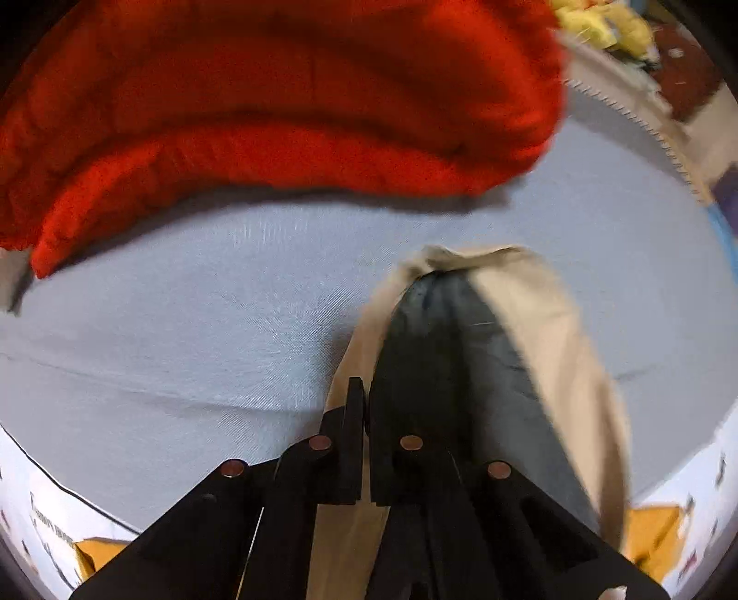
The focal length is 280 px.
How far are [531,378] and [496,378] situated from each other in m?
0.022

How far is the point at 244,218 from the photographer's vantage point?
20.1 cm

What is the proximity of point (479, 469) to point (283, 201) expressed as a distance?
215 mm

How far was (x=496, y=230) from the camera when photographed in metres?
0.201

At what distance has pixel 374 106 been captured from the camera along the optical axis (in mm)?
136

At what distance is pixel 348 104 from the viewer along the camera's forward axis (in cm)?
13.5

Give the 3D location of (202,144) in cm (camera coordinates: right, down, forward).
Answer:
(-11.2, -11.4, 14.5)

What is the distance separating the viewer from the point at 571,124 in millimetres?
286

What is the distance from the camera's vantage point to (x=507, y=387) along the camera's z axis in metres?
0.127

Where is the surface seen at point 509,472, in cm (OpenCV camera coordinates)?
(4.1, 4.6, 6.5)

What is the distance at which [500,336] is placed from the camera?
5.49 inches

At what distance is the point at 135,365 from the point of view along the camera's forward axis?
6.29 inches

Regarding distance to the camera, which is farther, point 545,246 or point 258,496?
point 545,246

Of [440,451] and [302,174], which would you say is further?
[302,174]

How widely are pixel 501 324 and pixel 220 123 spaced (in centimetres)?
21.2

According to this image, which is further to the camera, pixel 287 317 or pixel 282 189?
pixel 282 189

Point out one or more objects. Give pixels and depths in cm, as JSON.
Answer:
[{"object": "beige garment", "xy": [544, 323], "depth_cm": 14.4}, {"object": "red quilted jacket", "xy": [277, 116], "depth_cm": 14.1}, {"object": "grey-blue bed sheet", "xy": [185, 323], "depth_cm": 17.2}]

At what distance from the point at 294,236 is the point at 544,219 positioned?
0.213 meters
